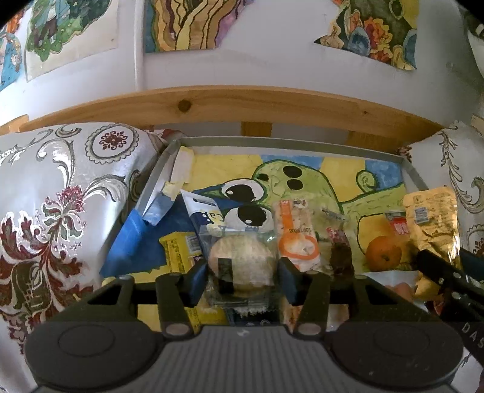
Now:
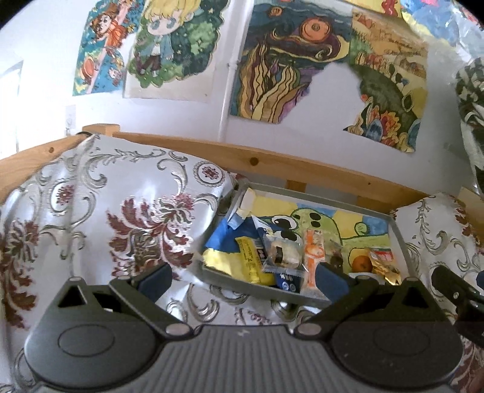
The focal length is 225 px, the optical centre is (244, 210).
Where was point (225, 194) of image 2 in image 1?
[143, 167]
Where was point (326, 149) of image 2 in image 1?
[293, 71]
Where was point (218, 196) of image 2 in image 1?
[125, 175]
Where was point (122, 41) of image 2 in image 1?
[20, 21]
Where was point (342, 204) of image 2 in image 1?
[331, 147]
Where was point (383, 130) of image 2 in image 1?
[370, 41]
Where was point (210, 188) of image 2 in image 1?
[109, 165]
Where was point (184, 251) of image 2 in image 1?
[81, 285]
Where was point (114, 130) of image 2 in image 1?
[22, 123]
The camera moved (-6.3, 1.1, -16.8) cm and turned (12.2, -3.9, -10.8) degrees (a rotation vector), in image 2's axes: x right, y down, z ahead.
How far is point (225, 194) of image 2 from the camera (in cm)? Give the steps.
Same point in image 1: (143, 167)
Lens distortion: too large to triangulate
Estimated depth ~ 42.4 cm
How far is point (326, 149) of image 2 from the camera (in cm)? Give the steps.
Same point in image 1: (293, 71)
Lens distortion: too large to triangulate
Estimated depth ~ 52.2 cm
